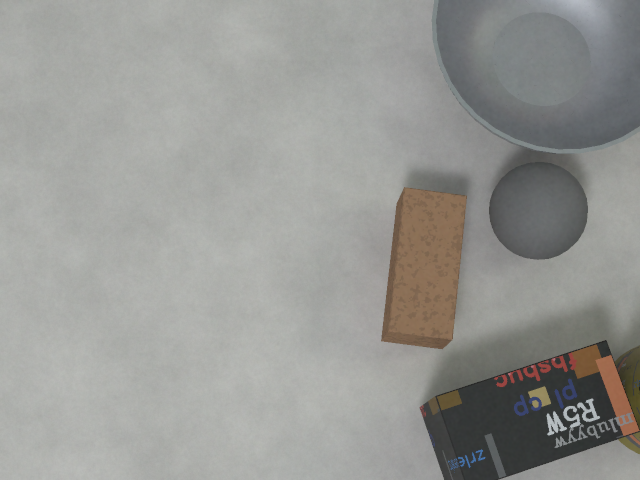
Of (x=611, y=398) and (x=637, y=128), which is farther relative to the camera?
(x=637, y=128)

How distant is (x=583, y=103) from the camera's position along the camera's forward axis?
945mm

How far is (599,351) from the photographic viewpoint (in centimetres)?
83.4

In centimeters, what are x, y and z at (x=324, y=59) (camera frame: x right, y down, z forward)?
(0.3, -13.0, 94.8)

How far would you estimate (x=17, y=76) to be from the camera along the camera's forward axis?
932mm

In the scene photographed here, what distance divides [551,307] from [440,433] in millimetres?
135

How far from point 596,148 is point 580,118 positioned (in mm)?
63

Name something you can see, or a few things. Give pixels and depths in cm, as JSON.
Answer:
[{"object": "box", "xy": [424, 268], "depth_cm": 87.0}]

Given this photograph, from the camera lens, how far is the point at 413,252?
87.2cm

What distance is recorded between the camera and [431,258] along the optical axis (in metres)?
0.87

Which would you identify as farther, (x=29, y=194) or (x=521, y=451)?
(x=29, y=194)

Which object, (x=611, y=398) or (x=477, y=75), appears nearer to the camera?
(x=611, y=398)

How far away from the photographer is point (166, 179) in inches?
36.29

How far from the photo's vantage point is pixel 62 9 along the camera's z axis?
94.5 centimetres

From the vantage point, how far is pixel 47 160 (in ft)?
3.02

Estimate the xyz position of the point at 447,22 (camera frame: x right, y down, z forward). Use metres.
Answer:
(0.089, -0.153, 0.924)

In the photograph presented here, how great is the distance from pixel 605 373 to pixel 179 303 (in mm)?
289

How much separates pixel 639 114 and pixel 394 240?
0.625 feet
